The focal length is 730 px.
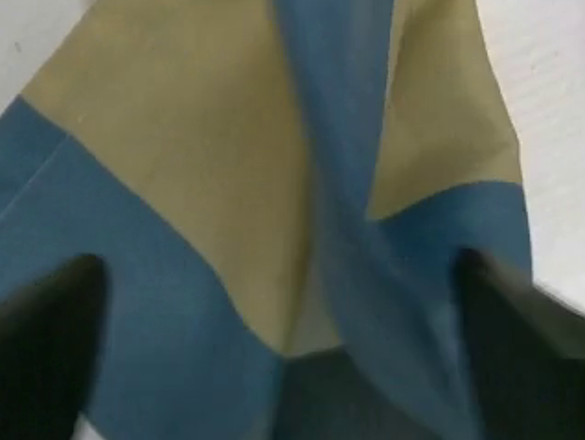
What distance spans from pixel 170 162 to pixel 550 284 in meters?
0.144

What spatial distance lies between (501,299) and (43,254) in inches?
7.03

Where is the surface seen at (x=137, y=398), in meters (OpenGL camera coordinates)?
(-0.052, -0.059, -0.247)

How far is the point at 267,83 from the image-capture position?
24.4 cm

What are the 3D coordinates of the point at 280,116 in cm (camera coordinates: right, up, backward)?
(-0.4, 3.5, -24.4)

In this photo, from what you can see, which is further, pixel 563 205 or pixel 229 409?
pixel 563 205

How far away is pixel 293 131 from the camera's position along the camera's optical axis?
0.243 metres

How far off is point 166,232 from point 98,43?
0.068m

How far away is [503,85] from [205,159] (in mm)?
109

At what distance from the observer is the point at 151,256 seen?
0.816 ft

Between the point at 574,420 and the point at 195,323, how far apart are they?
17.4cm

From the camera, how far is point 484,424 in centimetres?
12.7

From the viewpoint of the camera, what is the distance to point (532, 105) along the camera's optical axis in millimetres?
259

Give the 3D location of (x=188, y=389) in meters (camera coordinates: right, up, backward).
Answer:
(-0.034, -0.055, -0.244)

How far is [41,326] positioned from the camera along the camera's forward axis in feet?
0.373

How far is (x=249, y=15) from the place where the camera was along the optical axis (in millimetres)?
241

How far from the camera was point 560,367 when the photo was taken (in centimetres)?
8.8

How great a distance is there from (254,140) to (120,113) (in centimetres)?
4.7

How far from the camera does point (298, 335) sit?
24.7 cm
